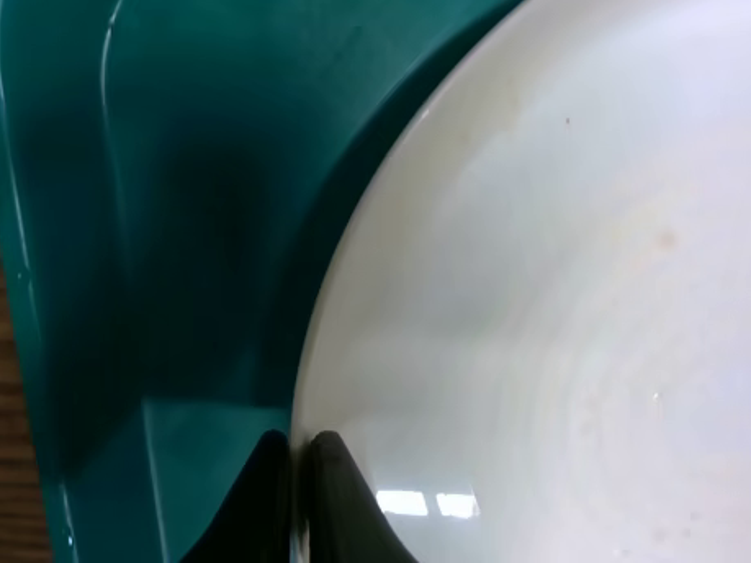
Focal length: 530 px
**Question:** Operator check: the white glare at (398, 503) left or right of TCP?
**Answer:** right

